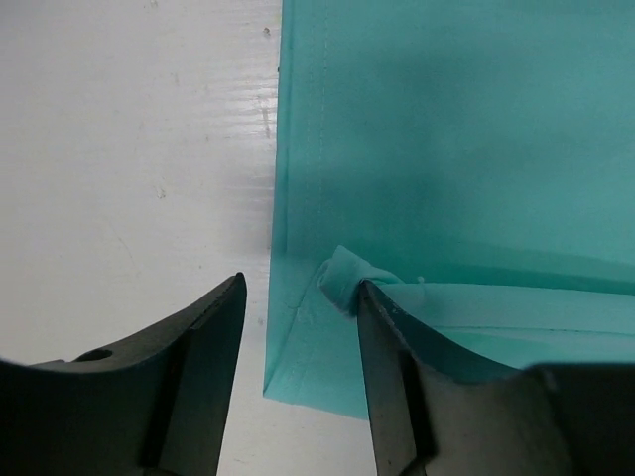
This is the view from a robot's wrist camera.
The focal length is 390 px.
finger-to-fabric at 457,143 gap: 9 cm
